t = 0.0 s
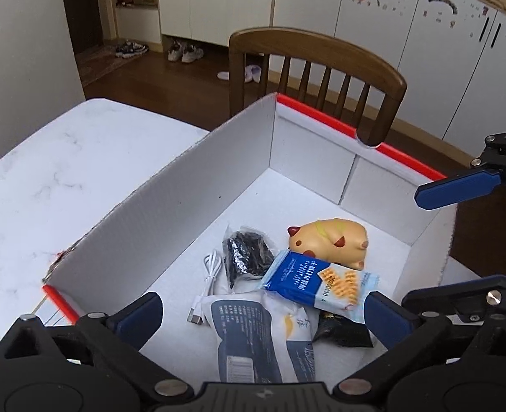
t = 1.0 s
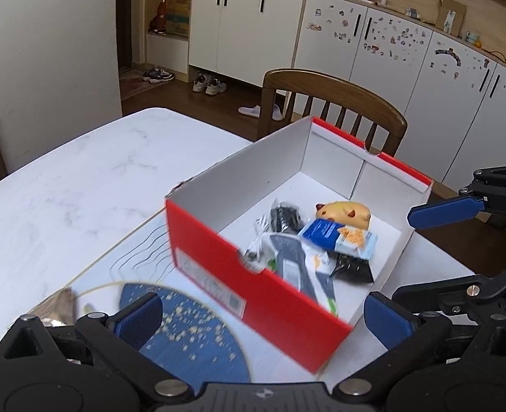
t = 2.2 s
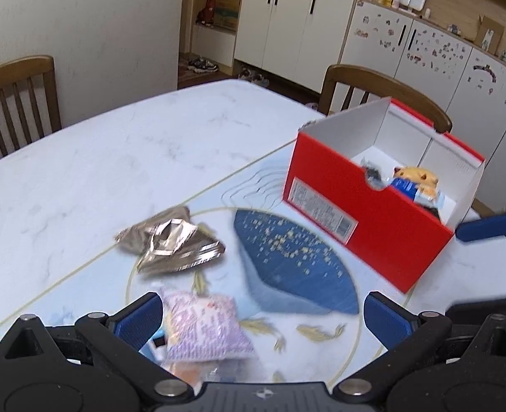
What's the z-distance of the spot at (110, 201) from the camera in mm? 380 millimeters.
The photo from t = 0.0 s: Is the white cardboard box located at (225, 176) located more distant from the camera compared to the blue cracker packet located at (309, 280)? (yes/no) Yes.
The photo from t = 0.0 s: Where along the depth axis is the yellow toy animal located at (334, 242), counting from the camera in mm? 276 millimeters.
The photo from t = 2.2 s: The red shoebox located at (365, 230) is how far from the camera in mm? 343 millimeters.
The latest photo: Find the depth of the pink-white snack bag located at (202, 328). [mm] 215 millimeters.
